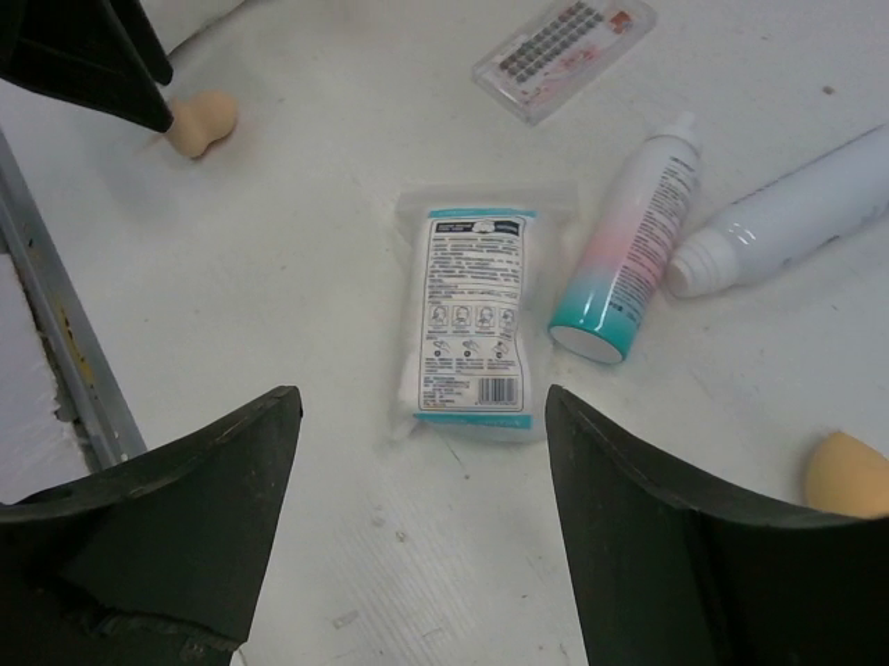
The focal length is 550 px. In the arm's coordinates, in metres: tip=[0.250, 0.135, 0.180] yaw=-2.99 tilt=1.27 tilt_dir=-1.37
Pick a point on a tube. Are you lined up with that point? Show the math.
Tube: at (632, 243)
Spot straight below the gripper: (477, 479)
Offset right in the picture ≈ 0.088 m
Offset up in the picture ≈ 0.113 m
Picture right, in the arm's axes = (cos(yaw), sin(yaw)) = (cos(-2.99), sin(-2.99)) = (-0.989, -0.151)
Picture up, in the arm's axes = (-sin(yaw), cos(yaw)) = (0.151, -0.989)
Move = offset right × picture right + offset up × picture up = 0.088 × (-0.989, -0.151) + 0.113 × (0.151, -0.989) = (-0.070, -0.125) m
New position = tip + move = (0.250, 0.135) + (-0.070, -0.125) = (0.180, 0.010) m
Length of the move = √((-0.070)² + (-0.125)²) = 0.143 m
Lined up (within 0.02 m)? 0.143 ≥ 0.02, so no
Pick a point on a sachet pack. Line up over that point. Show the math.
Sachet pack: at (472, 312)
Spot straight below the gripper: (477, 479)
Offset right in the picture ≈ 0.004 m
Offset up in the picture ≈ 0.079 m
Picture right, in the arm's axes = (cos(yaw), sin(yaw)) = (cos(-2.99), sin(-2.99)) = (-0.989, -0.151)
Picture up, in the arm's axes = (-sin(yaw), cos(yaw)) = (0.151, -0.989)
Move = offset right × picture right + offset up × picture up = 0.004 × (-0.989, -0.151) + 0.079 × (0.151, -0.989) = (0.008, -0.079) m
New position = tip + move = (0.250, 0.135) + (0.008, -0.079) = (0.258, 0.056) m
Length of the move = √(0.008² + (-0.079)²) = 0.079 m
Lined up already (within 0.02 m)? 0.079 ≥ 0.02, so no
